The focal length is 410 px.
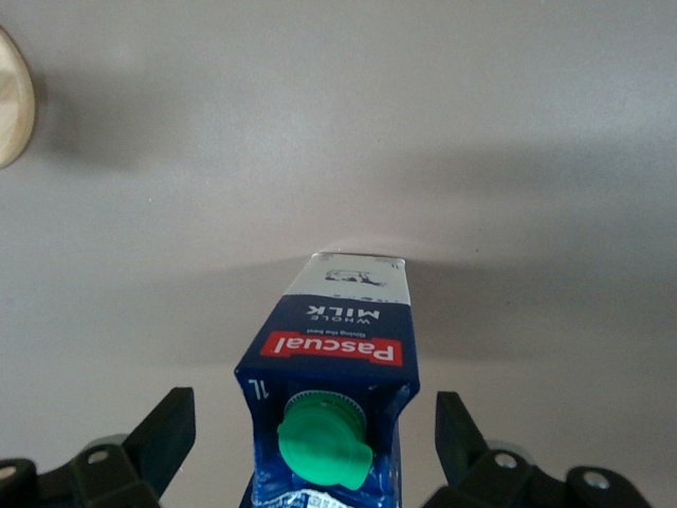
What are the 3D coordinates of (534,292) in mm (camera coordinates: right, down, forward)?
(154, 27, 325)

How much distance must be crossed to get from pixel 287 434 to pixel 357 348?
1.74 inches

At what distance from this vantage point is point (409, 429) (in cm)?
36.8

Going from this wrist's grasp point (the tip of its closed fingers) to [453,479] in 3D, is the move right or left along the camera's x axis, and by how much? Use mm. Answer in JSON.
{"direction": "right", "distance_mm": 44}

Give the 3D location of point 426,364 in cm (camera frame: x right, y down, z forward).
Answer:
(7.3, 9.1, 35.1)

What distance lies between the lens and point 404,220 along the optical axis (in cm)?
32.2

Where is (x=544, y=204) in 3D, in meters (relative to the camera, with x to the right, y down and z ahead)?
(0.153, -0.041, 0.308)

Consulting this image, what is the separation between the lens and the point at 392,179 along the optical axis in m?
0.315

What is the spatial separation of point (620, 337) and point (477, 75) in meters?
0.235

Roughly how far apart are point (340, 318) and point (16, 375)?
1.258 ft

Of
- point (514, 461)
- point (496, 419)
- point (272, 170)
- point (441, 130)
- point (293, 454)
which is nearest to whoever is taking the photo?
point (514, 461)

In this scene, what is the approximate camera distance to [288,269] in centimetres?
34.2

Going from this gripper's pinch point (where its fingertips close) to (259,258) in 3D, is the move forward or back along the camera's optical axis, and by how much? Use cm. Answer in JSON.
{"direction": "forward", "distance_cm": 17.8}

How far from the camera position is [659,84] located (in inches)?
11.04

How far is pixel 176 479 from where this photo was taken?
1.349ft

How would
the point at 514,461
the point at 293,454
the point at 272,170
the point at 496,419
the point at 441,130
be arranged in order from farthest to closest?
the point at 496,419 > the point at 272,170 > the point at 441,130 > the point at 293,454 > the point at 514,461

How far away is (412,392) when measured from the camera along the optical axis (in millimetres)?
150

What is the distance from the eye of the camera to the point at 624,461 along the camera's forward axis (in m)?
0.354

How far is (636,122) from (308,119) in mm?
235

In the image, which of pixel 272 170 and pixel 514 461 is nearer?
pixel 514 461

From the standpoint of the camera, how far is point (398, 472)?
0.174m

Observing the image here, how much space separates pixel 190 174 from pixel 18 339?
0.797 ft

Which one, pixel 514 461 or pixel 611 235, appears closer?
pixel 514 461

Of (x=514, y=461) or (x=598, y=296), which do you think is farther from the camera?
(x=598, y=296)

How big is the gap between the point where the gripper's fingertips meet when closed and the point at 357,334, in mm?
38

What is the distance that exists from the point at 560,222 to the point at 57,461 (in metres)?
0.529

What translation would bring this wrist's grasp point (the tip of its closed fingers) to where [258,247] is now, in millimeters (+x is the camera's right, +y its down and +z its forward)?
(-59, -72, 176)
